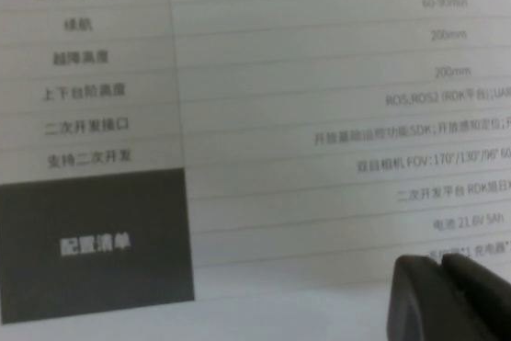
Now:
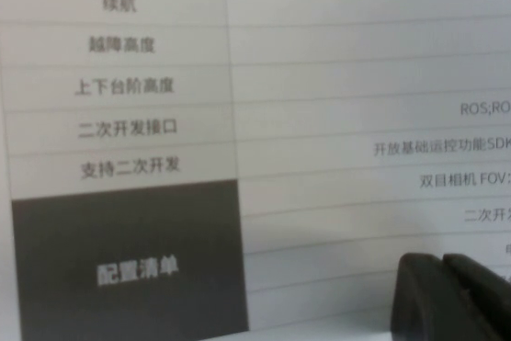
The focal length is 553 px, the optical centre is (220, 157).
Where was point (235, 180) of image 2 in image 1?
[182, 168]
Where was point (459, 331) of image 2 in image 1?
on the gripper
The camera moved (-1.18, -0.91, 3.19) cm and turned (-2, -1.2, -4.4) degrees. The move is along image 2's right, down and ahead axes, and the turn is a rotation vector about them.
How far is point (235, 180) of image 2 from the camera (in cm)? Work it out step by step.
Same point in image 1: (182, 168)
Lens distortion: small
Without the rotation = (182, 168) rotated by (2, 1.2, 4.4) degrees = (194, 146)
Disparity in x = 194 - 235 = -41 px
Pixels from centre = 194 - 220 = -26 px
Depth = (focal length * move right - pixels from centre * move ahead) / disparity = (553 * (-1.18) - (-26) * 3.19) / (-41) = (-652.54 - (-82.94)) / (-41) = -569.6 / (-41) = 13.9 cm
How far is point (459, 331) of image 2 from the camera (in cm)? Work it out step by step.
Same point in image 1: it moves with the camera, so can't triangulate
Depth by eye ~ 8.1 cm
